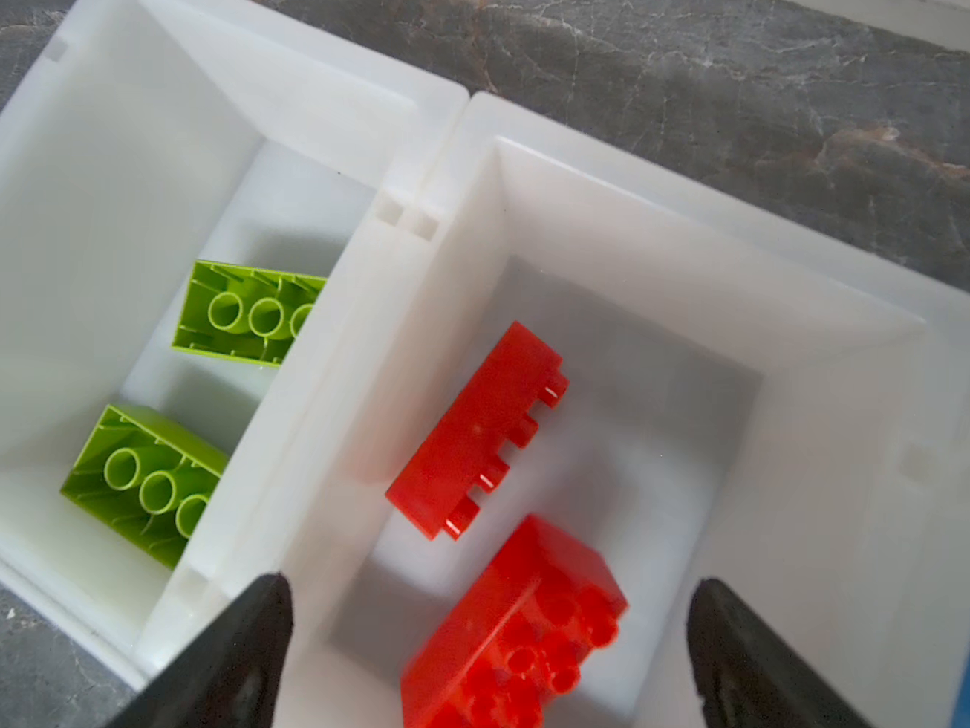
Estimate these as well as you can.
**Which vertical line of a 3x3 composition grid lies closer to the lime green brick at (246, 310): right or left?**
left

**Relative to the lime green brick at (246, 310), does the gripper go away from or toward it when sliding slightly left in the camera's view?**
toward

